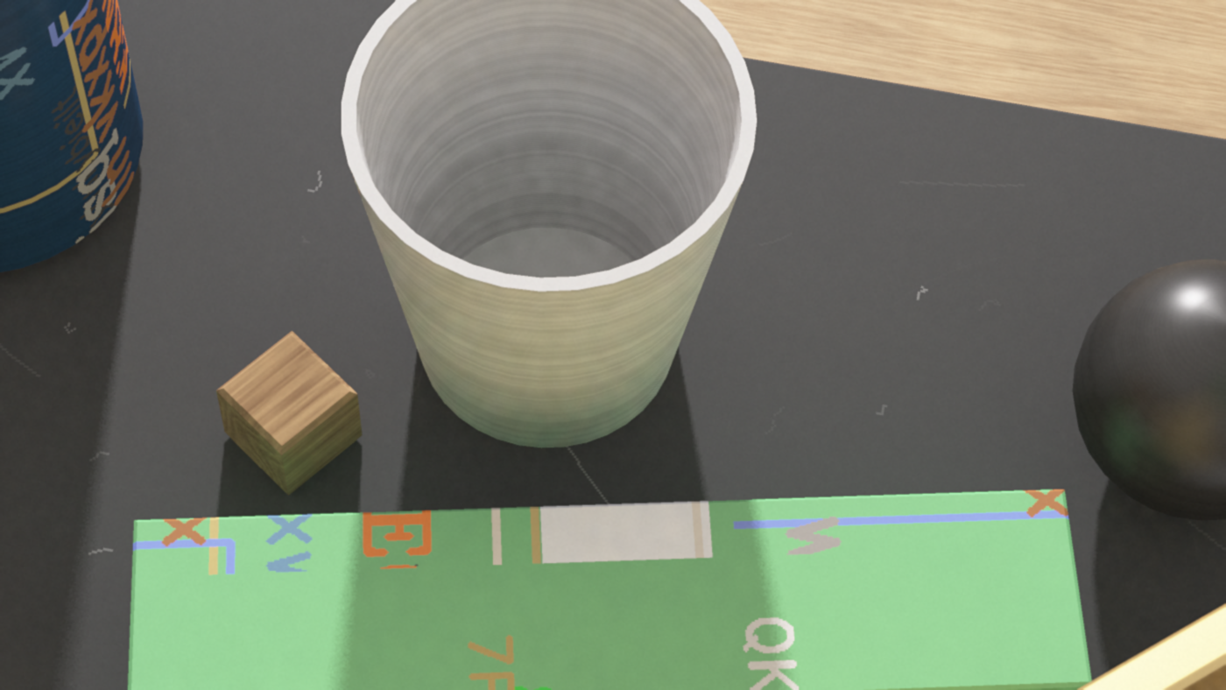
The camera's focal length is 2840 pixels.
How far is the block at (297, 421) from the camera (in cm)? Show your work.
Physical size: about 2.8 cm
Endpoints: (250, 363), (330, 461)
Size in the image = sqrt((330 - 250)^2 + (461 - 363)^2) = 127 px
Distance from the camera = focal length * physical size / size in the image = 2840 * 2.8 / 127 = 62.6 cm
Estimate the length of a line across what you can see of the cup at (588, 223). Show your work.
Physical size: about 7.1 cm
Endpoints: (370, 223), (725, 223)
Size in the image = 725 - 370 = 355 px
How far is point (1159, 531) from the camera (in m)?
0.631
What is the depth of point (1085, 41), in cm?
169.3
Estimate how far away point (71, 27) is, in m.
0.596
